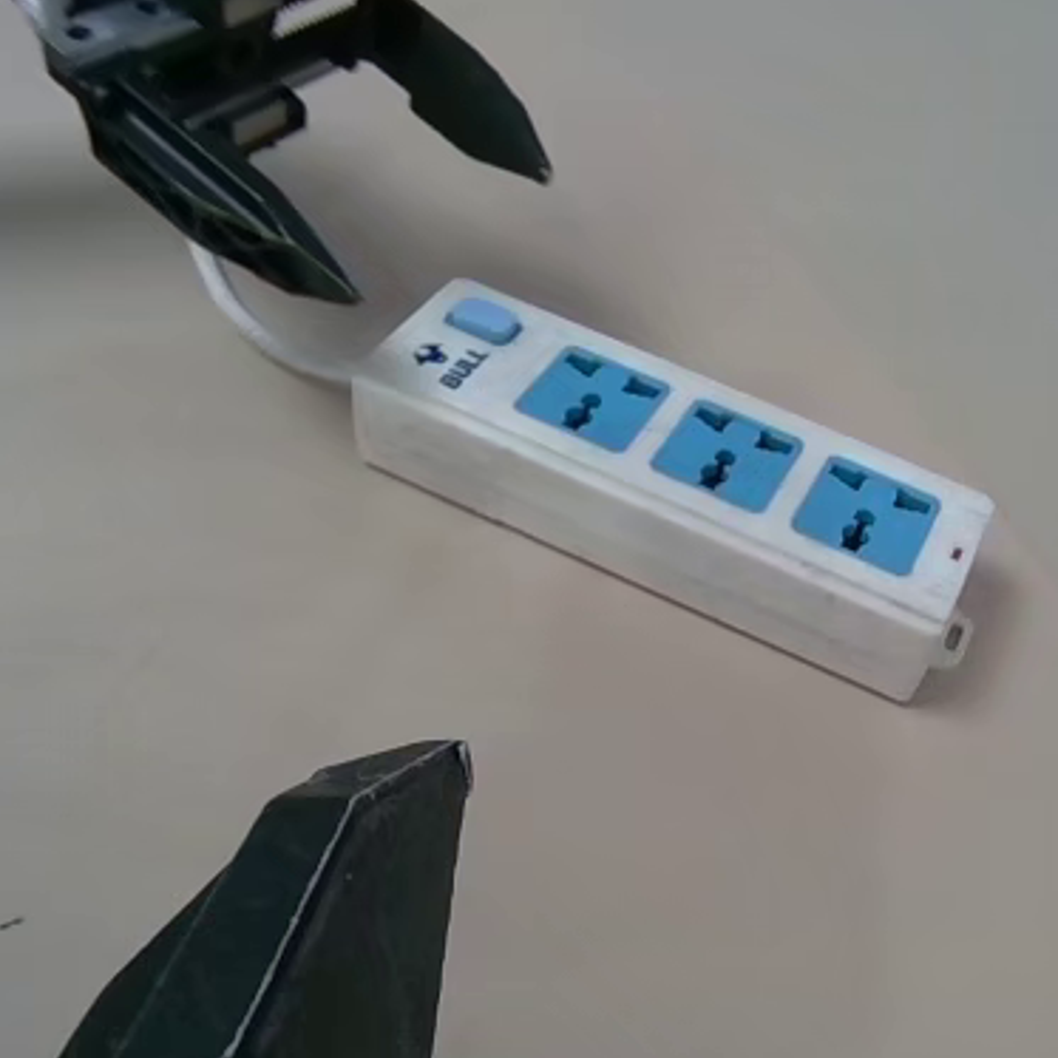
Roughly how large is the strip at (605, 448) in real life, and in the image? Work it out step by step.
Physical span ≈ 18.0 cm
Opposite edges: (379, 349), (963, 607)
Span in pixels = √((963 − 379)² + (607 − 349)²) = 638 px
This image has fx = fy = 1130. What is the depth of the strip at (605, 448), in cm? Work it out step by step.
Distance = focal length × physical span / span in pixels = 1130 × 18.0 / 638 = 31.9 cm
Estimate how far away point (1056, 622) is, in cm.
34.4
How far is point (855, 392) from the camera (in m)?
0.40
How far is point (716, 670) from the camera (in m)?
0.31
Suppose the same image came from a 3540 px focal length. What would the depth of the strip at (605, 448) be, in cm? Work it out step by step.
Distance = focal length × physical span / span in pixels = 3540 × 18.0 / 638 = 99.9 cm
